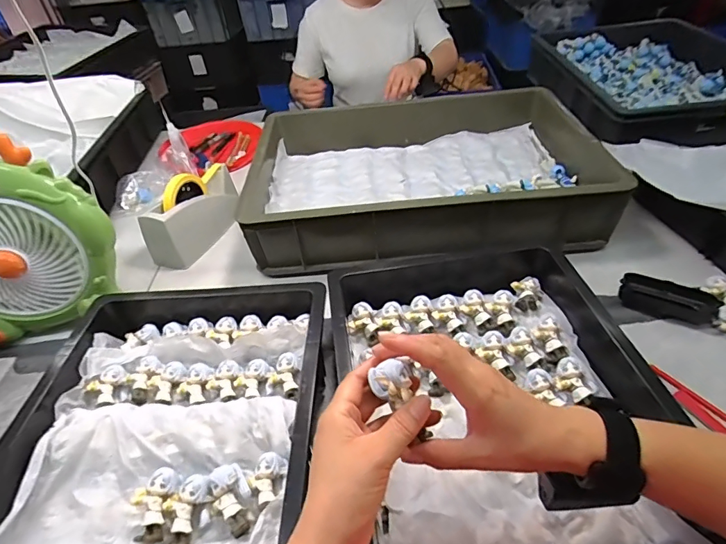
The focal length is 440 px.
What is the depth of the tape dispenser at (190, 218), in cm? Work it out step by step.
Endpoints: (149, 254), (230, 175)
True size ~ 20.1 cm
Size in the image = sqrt((230 - 149)**2 + (254 - 175)**2) = 113 px
Distance = focal length * true size / size in the image = 440 * 20.1 / 113 = 78.3 cm
